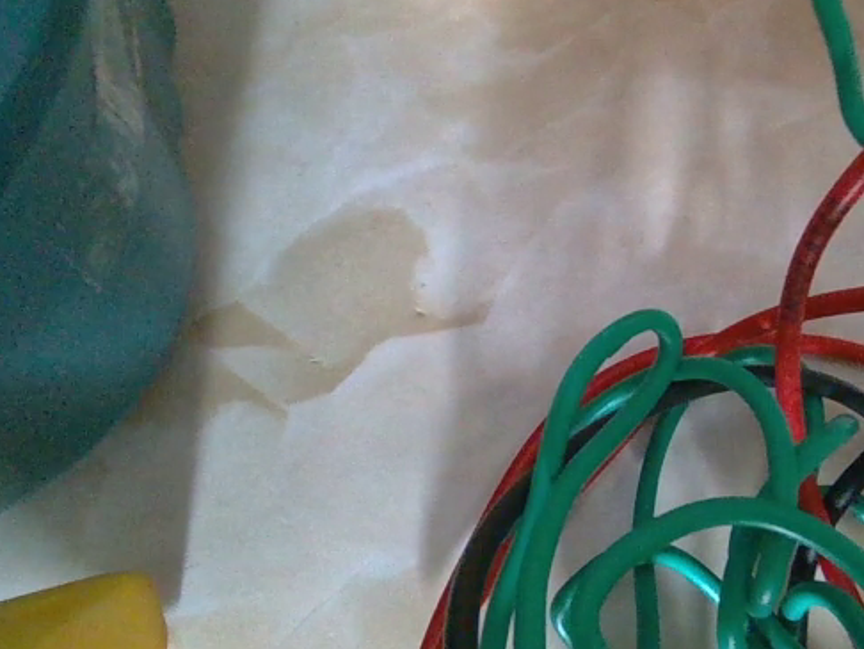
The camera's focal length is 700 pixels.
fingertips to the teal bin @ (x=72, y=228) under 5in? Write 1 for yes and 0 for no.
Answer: 1
